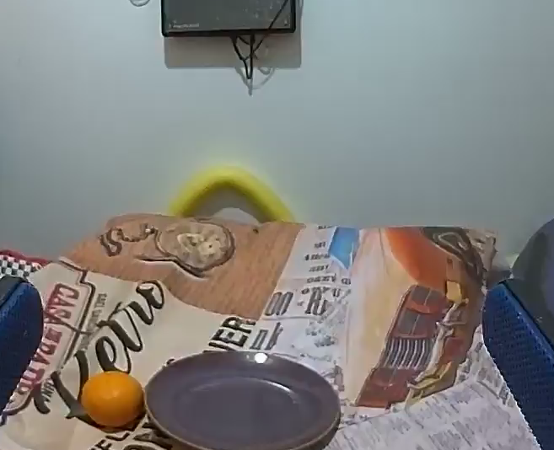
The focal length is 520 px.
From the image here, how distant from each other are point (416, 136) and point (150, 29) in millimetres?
884

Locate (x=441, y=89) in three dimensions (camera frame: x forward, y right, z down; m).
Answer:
(1.489, 0.502, -0.398)

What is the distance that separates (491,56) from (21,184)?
162.0cm

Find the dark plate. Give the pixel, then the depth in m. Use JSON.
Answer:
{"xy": [242, 404], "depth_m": 0.533}

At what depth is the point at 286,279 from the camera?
2.591 ft

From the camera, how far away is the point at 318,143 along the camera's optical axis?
1.570 metres

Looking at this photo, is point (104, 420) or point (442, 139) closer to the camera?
point (104, 420)

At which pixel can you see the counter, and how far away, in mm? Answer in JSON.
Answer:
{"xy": [445, 433], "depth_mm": 470}

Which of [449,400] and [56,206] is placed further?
[56,206]

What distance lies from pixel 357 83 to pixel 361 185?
1.045 ft

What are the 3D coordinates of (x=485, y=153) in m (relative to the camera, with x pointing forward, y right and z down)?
(1.547, 0.659, -0.208)

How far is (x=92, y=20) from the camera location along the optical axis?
4.865 ft

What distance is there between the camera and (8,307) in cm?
9.8

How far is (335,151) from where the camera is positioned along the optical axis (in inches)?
61.98

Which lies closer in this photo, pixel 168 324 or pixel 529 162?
pixel 168 324

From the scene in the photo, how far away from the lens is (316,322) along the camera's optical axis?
26.89 inches

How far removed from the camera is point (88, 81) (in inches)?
60.90

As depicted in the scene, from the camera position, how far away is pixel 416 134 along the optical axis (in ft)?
5.052

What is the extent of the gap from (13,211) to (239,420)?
1532mm
